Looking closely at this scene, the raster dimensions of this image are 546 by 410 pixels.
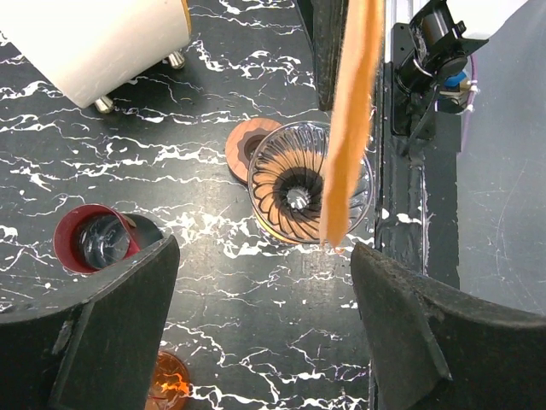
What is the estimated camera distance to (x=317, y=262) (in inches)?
18.80

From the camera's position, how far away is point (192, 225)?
0.474m

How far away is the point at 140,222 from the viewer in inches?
17.98

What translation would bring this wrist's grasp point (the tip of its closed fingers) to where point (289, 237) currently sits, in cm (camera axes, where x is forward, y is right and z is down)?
(16.9, 2.3, 0.9)

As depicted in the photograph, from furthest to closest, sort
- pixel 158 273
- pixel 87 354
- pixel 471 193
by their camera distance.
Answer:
pixel 471 193, pixel 158 273, pixel 87 354

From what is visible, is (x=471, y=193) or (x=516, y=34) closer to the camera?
(x=471, y=193)

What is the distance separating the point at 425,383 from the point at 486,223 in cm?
52.4

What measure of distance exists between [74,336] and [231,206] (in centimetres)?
41.4

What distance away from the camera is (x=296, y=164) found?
338 mm

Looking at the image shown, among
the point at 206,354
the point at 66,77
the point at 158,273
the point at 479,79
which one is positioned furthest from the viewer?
the point at 479,79

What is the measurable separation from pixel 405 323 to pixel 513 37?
70.7 cm

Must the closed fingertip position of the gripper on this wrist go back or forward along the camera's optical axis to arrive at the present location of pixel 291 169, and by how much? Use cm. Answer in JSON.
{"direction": "forward", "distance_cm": 19.1}

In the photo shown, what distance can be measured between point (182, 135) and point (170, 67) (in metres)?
0.115

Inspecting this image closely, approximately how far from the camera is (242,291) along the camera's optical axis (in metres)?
0.462

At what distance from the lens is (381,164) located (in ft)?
1.688

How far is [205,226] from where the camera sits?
475 millimetres

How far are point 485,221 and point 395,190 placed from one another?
0.483 feet

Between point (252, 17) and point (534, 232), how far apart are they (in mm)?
562

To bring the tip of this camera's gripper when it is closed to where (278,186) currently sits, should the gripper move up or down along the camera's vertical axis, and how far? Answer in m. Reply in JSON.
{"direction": "up", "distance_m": 0.040}

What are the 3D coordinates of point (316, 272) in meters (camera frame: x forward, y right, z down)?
(0.475, 0.071, 0.092)

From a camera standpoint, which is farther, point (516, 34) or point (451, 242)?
point (516, 34)

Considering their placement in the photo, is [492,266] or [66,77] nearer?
[66,77]

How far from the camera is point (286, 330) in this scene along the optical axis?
0.457m

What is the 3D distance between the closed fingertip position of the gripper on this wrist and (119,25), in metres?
0.324

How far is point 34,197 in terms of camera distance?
46.4cm

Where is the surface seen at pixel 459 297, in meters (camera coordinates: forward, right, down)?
(0.085, 0.050, 0.023)

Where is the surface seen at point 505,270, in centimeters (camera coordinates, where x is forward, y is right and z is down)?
(49.7, 35.9, 9.5)
